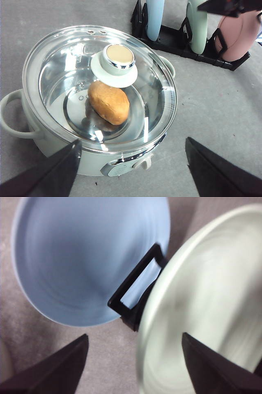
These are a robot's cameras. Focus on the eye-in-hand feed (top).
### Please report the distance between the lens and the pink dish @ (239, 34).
It's about 23.2 in away.

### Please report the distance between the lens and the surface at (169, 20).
It's about 29.8 in away.

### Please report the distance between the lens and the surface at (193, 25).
It's about 22.1 in away.

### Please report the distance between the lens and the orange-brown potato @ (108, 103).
It's about 12.8 in away.

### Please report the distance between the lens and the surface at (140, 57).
It's about 14.8 in away.

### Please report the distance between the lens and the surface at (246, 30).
It's about 22.4 in away.

